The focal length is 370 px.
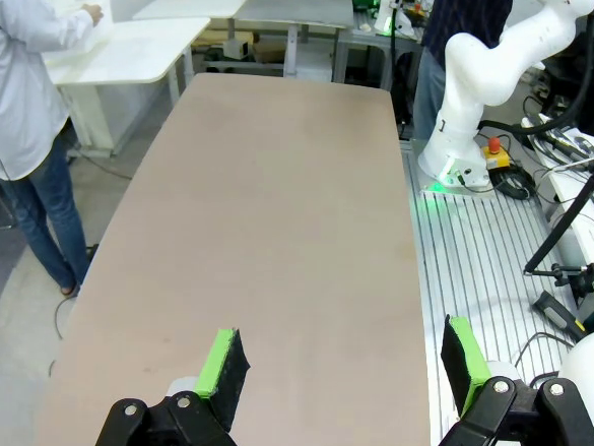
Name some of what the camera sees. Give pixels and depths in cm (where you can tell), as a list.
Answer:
- basket [101, 32]
- brown table [285, 227]: 69.6 cm
- person [25, 105]: 78.7 cm

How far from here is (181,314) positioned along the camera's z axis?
567mm

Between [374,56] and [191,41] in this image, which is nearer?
[191,41]

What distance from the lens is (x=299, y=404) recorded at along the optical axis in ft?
1.593

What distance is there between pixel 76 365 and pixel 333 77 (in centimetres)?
200.7

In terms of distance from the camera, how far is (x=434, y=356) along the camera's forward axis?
678mm

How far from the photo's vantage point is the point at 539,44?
0.651 m

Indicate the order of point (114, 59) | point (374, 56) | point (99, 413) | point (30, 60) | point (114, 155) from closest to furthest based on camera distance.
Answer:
point (99, 413) < point (30, 60) < point (114, 59) < point (114, 155) < point (374, 56)

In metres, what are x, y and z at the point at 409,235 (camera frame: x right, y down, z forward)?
(0.221, 0.024, 0.701)

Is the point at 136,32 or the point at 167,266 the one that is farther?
the point at 136,32

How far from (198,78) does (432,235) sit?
0.814 meters

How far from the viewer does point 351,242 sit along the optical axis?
2.233 ft

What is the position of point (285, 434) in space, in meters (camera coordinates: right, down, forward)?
(-0.017, 0.294, 0.457)

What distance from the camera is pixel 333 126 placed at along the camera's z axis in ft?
2.991

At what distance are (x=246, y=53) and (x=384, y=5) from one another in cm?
133.9

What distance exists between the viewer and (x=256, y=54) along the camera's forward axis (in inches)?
107.25

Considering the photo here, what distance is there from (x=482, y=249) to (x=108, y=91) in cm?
205.4

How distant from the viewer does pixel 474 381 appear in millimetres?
88
